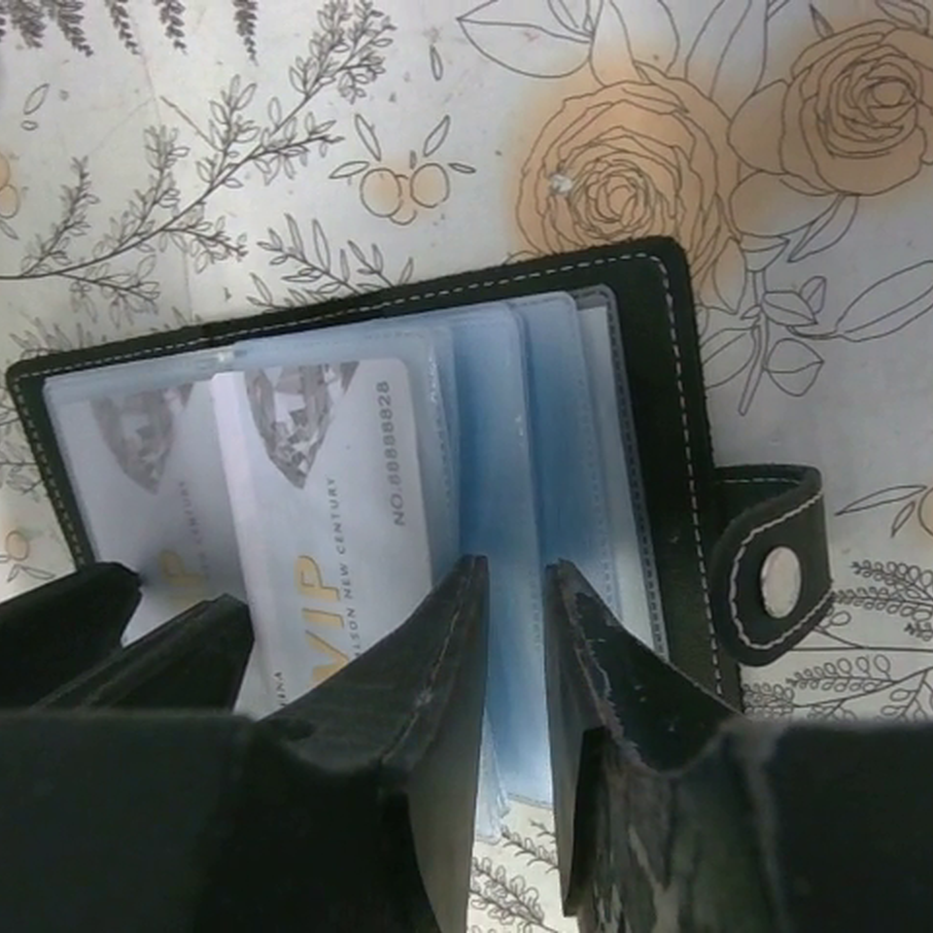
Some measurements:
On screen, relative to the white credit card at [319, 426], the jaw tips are lower.
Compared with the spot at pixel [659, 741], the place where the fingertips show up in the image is higher.
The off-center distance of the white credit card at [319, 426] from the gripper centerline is 36 mm to the left.
